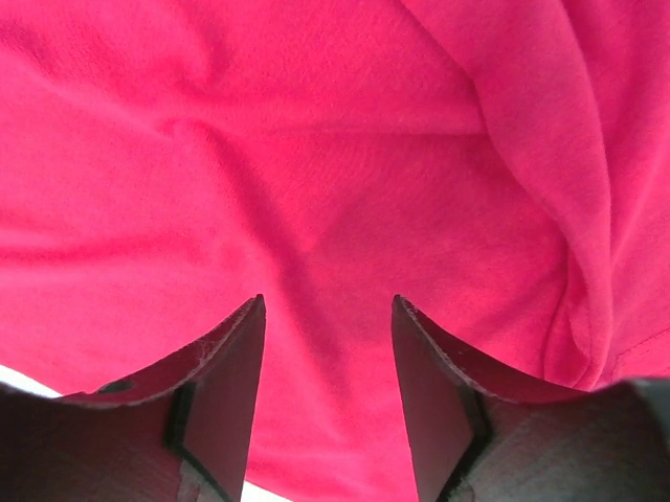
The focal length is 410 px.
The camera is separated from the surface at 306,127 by 14.6 cm.
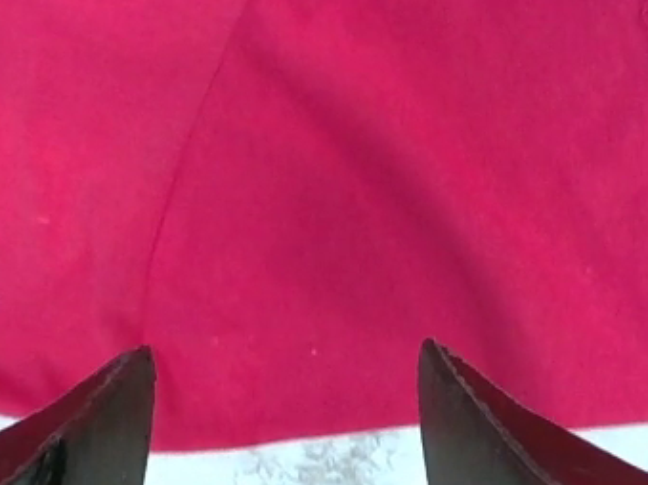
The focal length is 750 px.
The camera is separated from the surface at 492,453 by 9.3 cm.
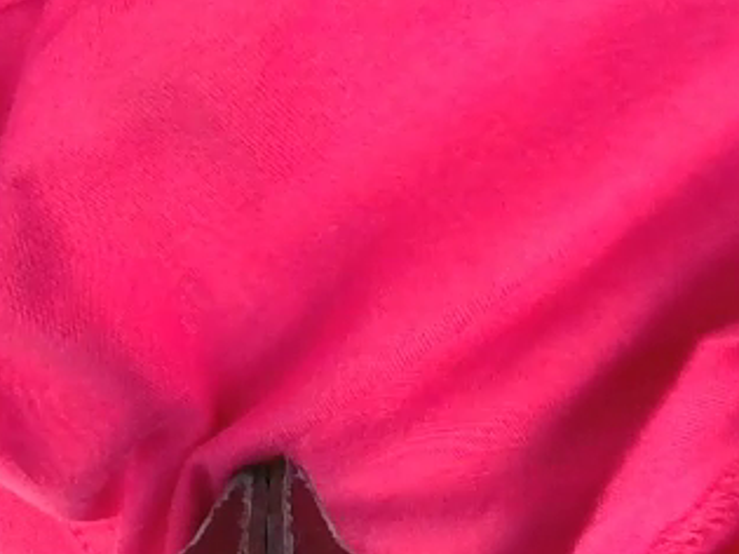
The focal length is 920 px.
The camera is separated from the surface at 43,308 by 12.7 cm.
